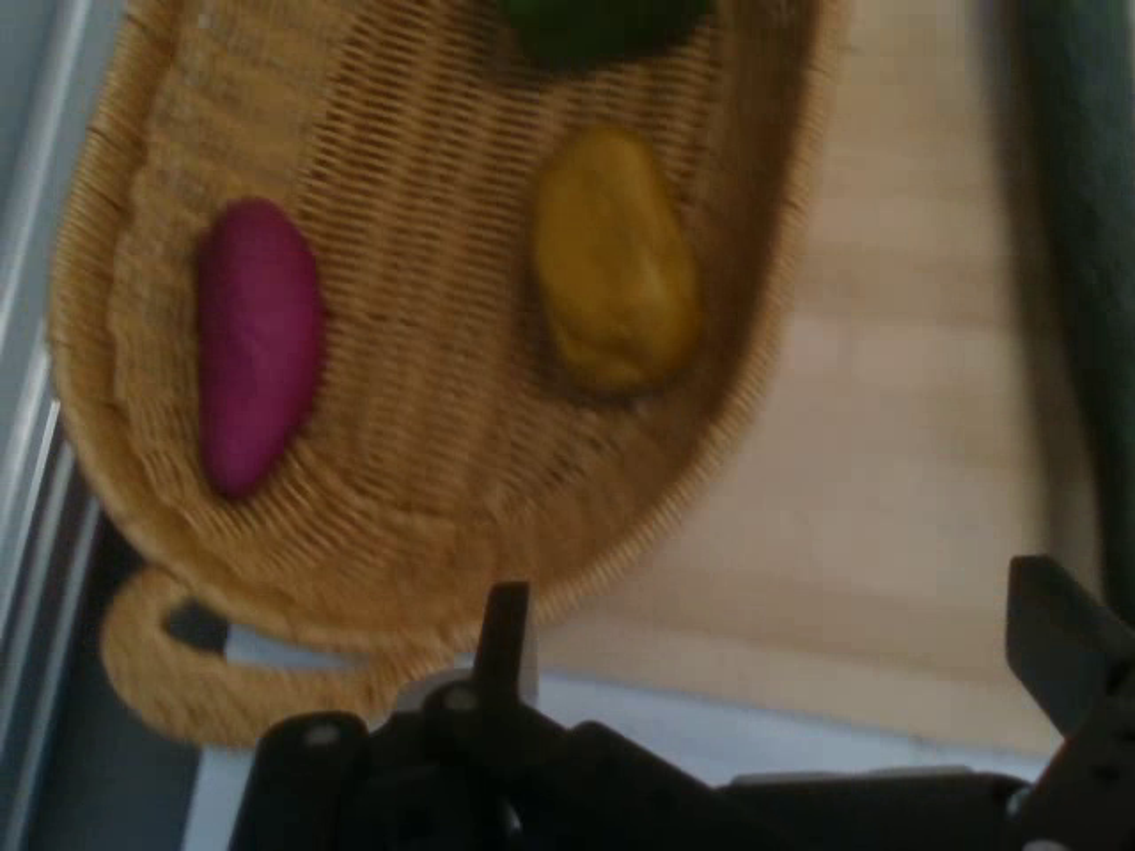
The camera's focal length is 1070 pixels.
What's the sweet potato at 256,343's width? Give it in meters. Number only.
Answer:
0.046
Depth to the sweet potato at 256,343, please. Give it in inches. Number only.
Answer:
15.7
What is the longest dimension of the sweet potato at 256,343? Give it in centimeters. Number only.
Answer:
10.9
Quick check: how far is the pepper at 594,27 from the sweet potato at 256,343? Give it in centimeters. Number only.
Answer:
17.5
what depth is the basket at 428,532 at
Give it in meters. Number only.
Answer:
0.416
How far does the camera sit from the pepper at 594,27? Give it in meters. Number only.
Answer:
0.411
